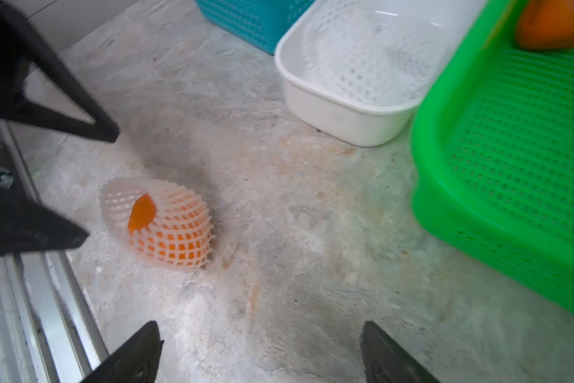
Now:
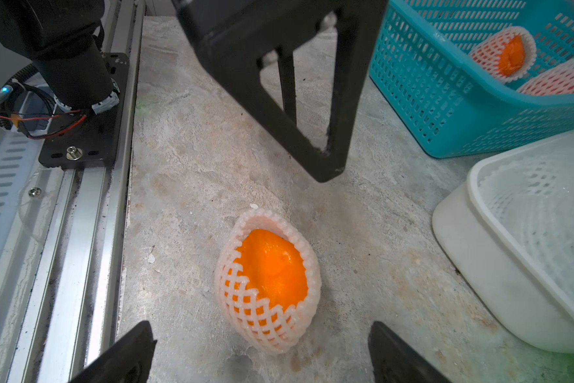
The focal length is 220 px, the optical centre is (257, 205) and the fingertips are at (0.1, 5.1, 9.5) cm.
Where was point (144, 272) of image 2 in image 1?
[98, 280]
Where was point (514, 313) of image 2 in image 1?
[350, 132]
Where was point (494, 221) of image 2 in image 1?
[298, 80]
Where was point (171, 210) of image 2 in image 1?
[97, 229]
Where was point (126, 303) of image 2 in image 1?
[96, 307]
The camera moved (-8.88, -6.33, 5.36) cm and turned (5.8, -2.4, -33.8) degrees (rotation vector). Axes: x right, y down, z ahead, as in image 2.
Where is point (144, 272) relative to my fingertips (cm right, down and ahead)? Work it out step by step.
Match in image 1: (98, 280)
Lens distortion: small
Without the rotation = (98, 280) rotated by (-5.8, 2.4, 33.8) degrees = (88, 203)
Parallax in y = 203 - 272 = -69 px
Pixels from centre = 203 - 205 = -2 px
Depth = (focal length · move down - pixels from centre · move ahead) / parallax = (220 · (-6.33) - (-2) · 5.36) / (-69) = (-1392.6 - (-10.72)) / (-69) = -1381.88 / (-69) = 20.0 cm
Right of the camera ≈ -10.3 cm
Down from the camera ≈ 5.6 cm
From the fingertips = (right, down, depth) - fingertips = (-10.3, 5.6, 20.0) - (0.1, 5.1, 9.5) = (-10.4, 0.5, 10.5) cm
Would the fingertips close on that exact spot? no
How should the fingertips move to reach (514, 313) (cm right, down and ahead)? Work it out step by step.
Match in image 1: (350, 132)
Lens distortion: small
Without the rotation = (350, 132) rotated by (-5.8, 2.4, 33.8) degrees = (378, 220)
Parallax in x = 378 - 514 = -136 px
Pixels from centre = 378 - 257 = 121 px
Depth = (focal length · move right - pixels from centre · move ahead) / parallax = (220 · (-8.88) - 121 · 5.36) / (-136) = (-1953.6 - 648.56) / (-136) = -2602.16 / (-136) = 19.1 cm
Right of the camera ≈ 22.5 cm
Down from the camera ≈ 8.7 cm
From the fingertips = (right, down, depth) - fingertips = (22.5, 8.7, 19.1) - (0.1, 5.1, 9.5) = (22.4, 3.6, 9.6) cm
Would the fingertips close on that exact spot? no
